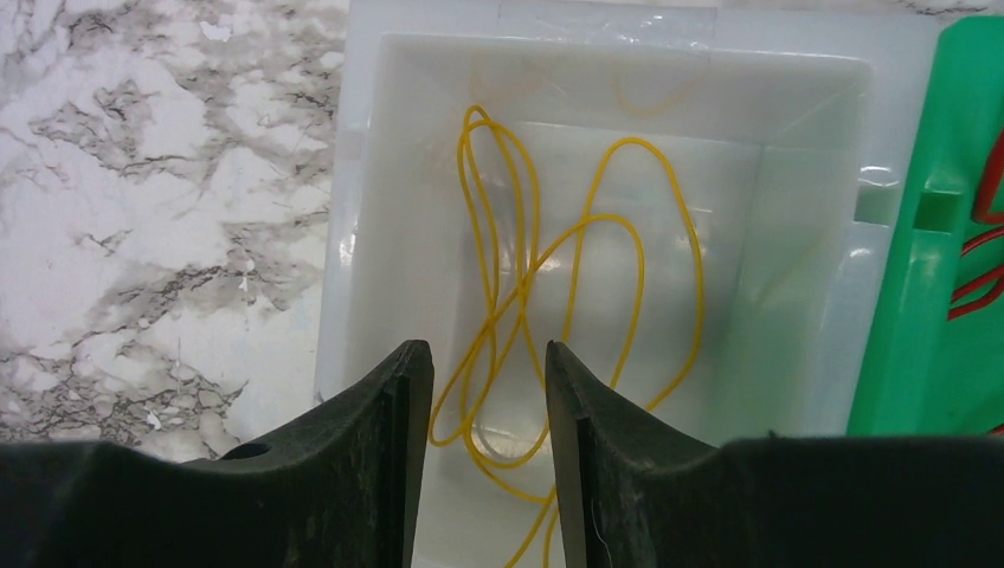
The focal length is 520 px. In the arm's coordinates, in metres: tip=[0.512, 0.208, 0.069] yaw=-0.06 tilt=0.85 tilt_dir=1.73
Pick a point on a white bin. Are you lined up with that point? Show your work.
White bin: at (772, 97)
Where the gripper would land, going straight down: (521, 331)
Gap right in the image ≈ 0.072 m
Gap up in the image ≈ 0.063 m
Image right, in the arm's axes = (cos(yaw), sin(yaw)) = (cos(-0.06), sin(-0.06)) = (0.998, -0.060)
Image up, in the arm's axes = (-sin(yaw), cos(yaw)) = (0.060, 0.998)
Move = gap right · image right + gap up · image up = 0.072 · (0.998, -0.060) + 0.063 · (0.060, 0.998) = (0.076, 0.059) m
Goal = tip + move = (0.512, 0.208) + (0.076, 0.059) = (0.588, 0.267) m
Distance to move = √(0.076² + 0.059²) = 0.096 m
Lined up (within 0.02 m)? 0.096 ≥ 0.02, so no
